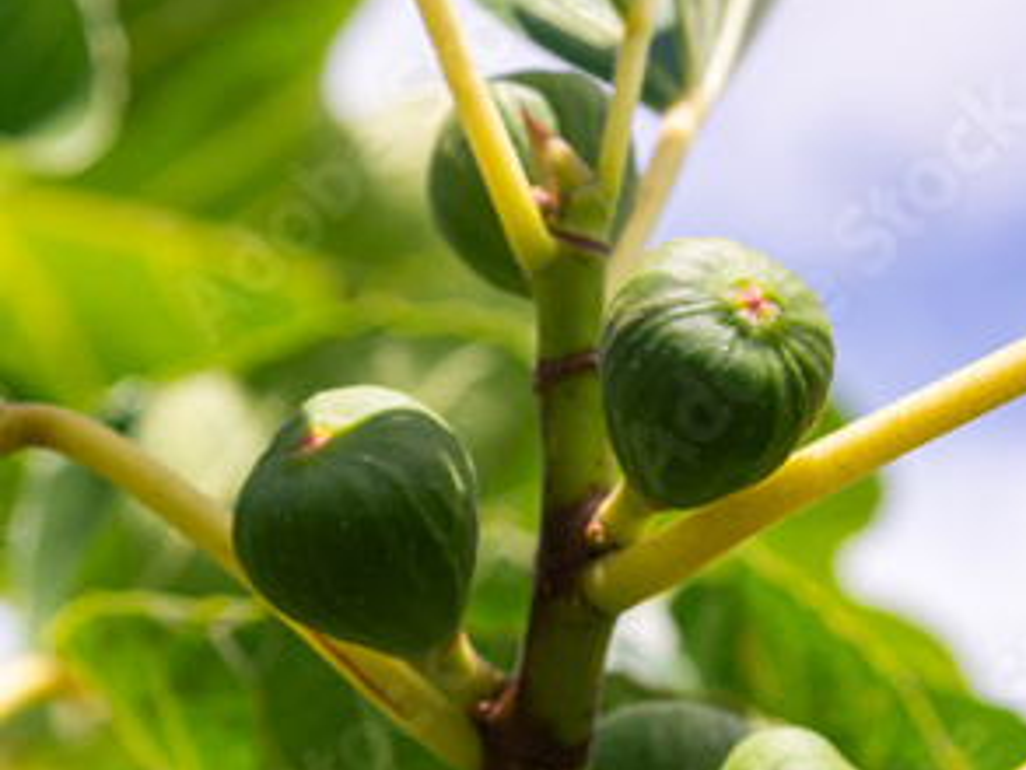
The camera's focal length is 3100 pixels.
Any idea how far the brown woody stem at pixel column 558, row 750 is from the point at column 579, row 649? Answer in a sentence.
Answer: The segment joining the brown woody stem at pixel column 558, row 750 and the point at column 579, row 649 has a length of 0.6 in.
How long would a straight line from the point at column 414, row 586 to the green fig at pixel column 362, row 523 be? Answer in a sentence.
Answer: The segment joining the point at column 414, row 586 and the green fig at pixel column 362, row 523 has a length of 0.5 in.
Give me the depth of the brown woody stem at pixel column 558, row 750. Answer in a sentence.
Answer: The depth of the brown woody stem at pixel column 558, row 750 is 17.7 in.
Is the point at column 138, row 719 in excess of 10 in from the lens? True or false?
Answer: True.
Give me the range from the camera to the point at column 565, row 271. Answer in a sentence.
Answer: The estimated depth of the point at column 565, row 271 from the camera is 18.3 in.
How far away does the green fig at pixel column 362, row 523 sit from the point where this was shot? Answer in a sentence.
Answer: The estimated depth of the green fig at pixel column 362, row 523 from the camera is 17.1 in.
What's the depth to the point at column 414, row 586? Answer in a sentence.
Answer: Relative to the camera, the point at column 414, row 586 sits at a depth of 17.3 in.
